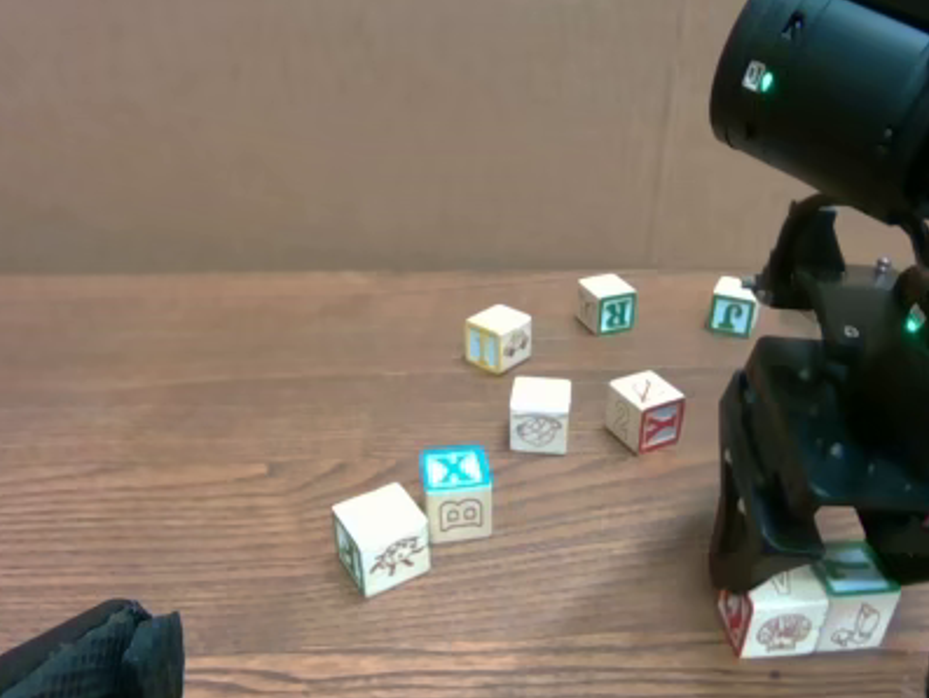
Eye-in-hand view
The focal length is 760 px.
Which side of the fingers is the pale cube at (457, 467) on, and how far over?
A) 3 cm to the left
B) 3 cm to the right
=> A
What forward advance puts the fingertips level with the pale cube at (457, 467)?
A) 22 cm
B) 88 cm
C) 44 cm
=> A
